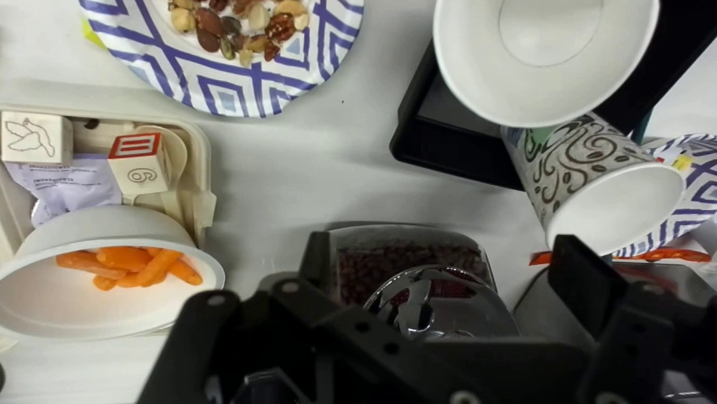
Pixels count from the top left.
Tell me: the point at (65, 345) or the shiny lid located at (442, 298), which is nearer the camera? The shiny lid located at (442, 298).
From the camera's viewpoint, is the point at (375, 376) closer in than the point at (399, 141)? True or false? true
When you look at this picture and think about how far things are from the camera, which would you say is nearer, the point at (194, 54) or the point at (656, 276)? The point at (194, 54), I think.
depth of the point at (230, 98)
Use mm. Roughly 263 millimetres.
The point at (261, 58) closer than 500 millimetres to the lens? True or false? true
How far is the point at (399, 141) from the shiny lid located at (442, 298) in mm? About 114 millimetres apart.
Measure the straight-line distance from the point at (194, 54) to the point at (261, 58). Use mm. The distance is about 43 millimetres.
